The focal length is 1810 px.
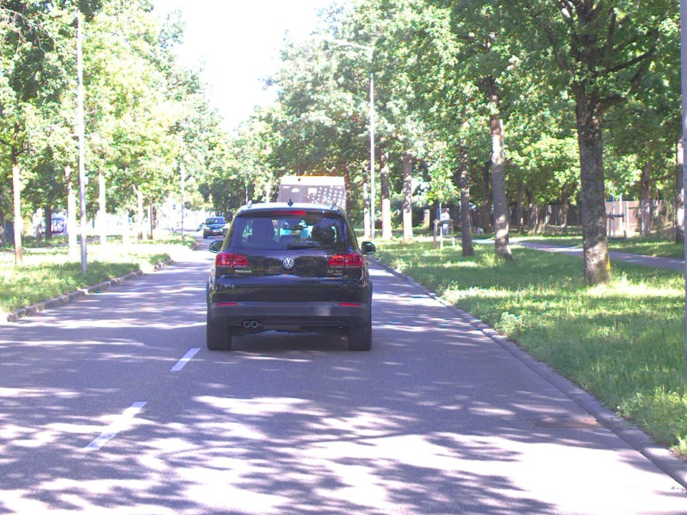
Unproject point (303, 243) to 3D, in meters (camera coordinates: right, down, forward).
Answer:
(-0.42, -0.15, 19.25)

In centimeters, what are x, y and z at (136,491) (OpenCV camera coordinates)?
(-116, 130, 1017)

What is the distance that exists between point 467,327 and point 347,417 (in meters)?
11.3

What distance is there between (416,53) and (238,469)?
36.9 metres

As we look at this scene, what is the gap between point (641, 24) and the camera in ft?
103

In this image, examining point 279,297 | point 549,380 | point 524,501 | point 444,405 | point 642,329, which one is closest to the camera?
point 524,501

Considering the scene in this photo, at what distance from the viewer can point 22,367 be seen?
19.1m

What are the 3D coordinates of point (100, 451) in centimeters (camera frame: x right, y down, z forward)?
(-158, 126, 1184)

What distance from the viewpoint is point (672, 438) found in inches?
471

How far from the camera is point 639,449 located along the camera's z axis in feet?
39.2

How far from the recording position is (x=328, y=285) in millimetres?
18999

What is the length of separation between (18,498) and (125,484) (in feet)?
2.18

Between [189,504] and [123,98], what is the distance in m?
51.2

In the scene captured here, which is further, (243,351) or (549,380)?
(243,351)

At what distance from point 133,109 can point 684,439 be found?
51.1 meters

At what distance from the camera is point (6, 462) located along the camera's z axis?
11.5 m

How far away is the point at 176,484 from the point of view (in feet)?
34.3

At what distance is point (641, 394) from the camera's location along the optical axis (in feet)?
45.9

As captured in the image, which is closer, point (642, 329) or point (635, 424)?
point (635, 424)

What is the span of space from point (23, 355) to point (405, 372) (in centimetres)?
541

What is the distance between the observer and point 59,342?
23.1 m

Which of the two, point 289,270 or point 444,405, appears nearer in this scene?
point 444,405

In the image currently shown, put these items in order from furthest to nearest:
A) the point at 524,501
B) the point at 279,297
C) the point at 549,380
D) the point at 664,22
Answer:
the point at 664,22, the point at 279,297, the point at 549,380, the point at 524,501
